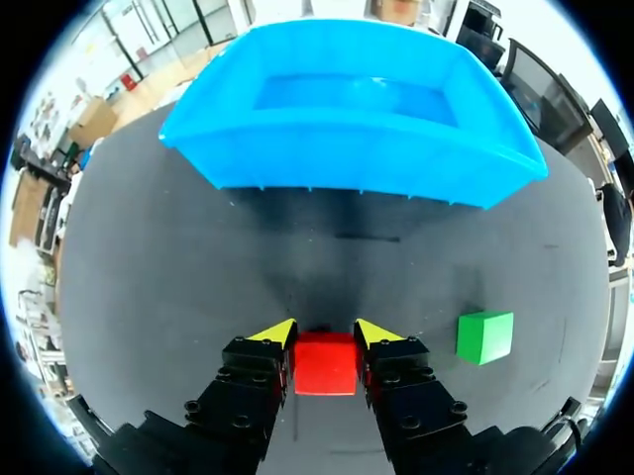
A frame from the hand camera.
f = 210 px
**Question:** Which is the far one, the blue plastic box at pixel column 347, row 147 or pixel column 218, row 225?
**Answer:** Pixel column 218, row 225, by depth.

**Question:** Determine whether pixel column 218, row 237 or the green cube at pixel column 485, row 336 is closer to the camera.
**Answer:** That would be the green cube at pixel column 485, row 336.

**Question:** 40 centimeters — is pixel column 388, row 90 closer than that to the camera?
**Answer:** Yes

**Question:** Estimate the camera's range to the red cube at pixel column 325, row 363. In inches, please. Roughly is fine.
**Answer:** 3 inches or so.

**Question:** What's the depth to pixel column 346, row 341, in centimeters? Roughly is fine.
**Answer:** 9 centimeters from the camera.

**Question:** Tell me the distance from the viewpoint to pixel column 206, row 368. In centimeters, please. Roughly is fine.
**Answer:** Approximately 11 centimeters.

